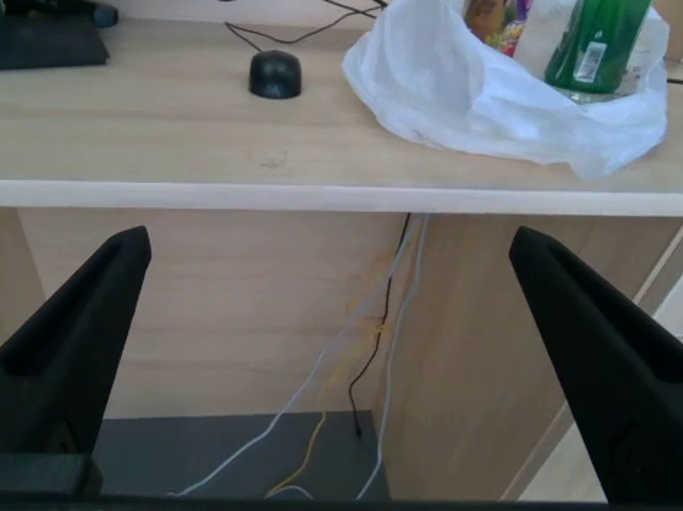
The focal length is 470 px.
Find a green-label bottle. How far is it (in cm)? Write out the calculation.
Location: (585, 69)
Edges: (569, 26), (631, 50)
Size in pixels = √((631 - 569)² + (50 - 26)²) = 66 px
Actual size ≈ 6.0 cm
Depth = focal length · actual size / size in pixels = 470 · 6.0 / 66 = 42.7 cm
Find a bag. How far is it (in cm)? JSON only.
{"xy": [461, 98], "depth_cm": 32.0}
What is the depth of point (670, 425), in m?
0.075
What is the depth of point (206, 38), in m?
0.577
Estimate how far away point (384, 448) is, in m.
1.128
